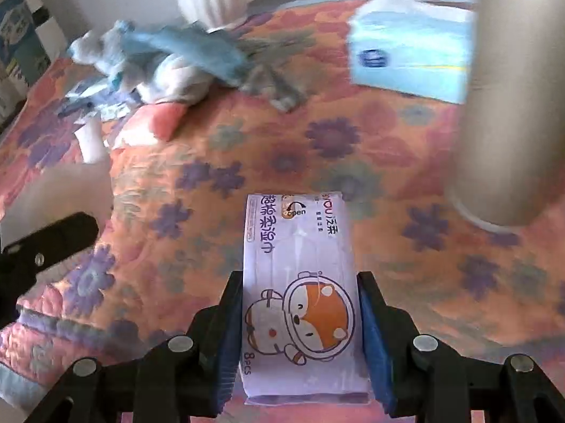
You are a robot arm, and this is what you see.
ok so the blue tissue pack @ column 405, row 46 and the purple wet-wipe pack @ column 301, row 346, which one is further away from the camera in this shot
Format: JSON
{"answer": "blue tissue pack"}
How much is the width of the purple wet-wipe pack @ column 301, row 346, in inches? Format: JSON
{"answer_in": 1.5}
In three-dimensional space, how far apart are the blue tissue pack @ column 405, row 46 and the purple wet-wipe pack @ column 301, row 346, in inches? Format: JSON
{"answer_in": 8.6}
